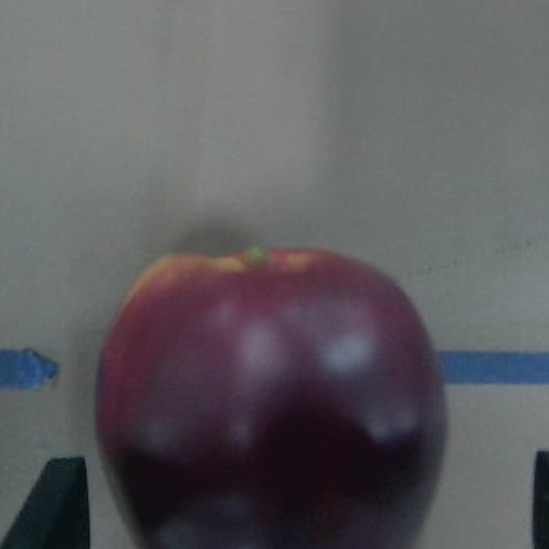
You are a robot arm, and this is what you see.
### What's the horizontal offset of the apple from the tool tip in this view in millimetres?
7 to the left

### My camera shows the apple; should I move up or down in this frame to point straight at it?
up

### Estimate depth: the apple. Use millimetres. Leave out the unit.
172

